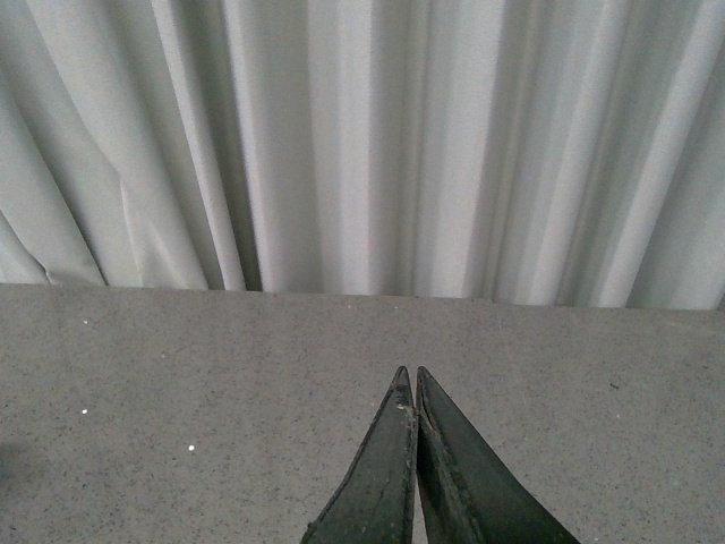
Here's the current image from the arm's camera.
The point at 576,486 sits 38.5 cm from the camera.
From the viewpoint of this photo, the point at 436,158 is 57.4 cm away.
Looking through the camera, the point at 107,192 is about 60.1 cm away.
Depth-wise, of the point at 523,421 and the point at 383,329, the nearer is the point at 523,421.
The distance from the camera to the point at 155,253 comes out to 62.5 cm.
